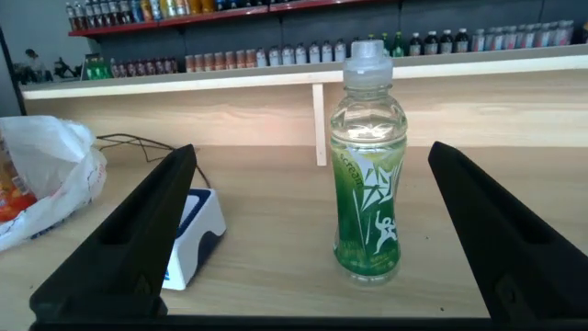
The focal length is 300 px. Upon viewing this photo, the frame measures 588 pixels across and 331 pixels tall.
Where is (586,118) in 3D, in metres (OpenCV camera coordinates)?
(0.488, -0.078, 0.496)

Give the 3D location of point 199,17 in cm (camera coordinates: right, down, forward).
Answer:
(-58.8, -94.1, 190.6)

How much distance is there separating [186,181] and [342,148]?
14.7cm

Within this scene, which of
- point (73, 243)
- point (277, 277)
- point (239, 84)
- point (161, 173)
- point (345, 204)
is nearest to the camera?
point (161, 173)

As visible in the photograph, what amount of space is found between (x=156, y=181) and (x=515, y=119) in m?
0.61

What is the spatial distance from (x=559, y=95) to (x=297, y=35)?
170.7 cm

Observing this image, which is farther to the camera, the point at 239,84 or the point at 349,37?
the point at 349,37

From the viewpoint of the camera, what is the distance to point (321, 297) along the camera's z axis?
302mm

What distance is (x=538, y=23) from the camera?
1604 mm

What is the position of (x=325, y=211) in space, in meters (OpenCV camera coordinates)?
(0.048, 0.067, 0.435)

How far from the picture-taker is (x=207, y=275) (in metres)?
0.34

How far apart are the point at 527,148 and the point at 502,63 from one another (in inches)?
7.77

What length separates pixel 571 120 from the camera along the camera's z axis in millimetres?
503

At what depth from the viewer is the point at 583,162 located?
47.8cm

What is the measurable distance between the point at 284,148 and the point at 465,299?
1.498 feet

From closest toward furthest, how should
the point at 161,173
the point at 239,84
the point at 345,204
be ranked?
the point at 161,173
the point at 345,204
the point at 239,84

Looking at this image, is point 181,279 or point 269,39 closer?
point 181,279

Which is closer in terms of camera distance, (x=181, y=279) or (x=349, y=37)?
(x=181, y=279)

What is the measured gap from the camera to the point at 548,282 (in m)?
0.07

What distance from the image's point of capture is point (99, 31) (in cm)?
198.2

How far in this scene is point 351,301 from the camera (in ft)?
0.97

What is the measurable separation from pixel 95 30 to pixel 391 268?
241.6 centimetres

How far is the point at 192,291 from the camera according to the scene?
0.33 meters
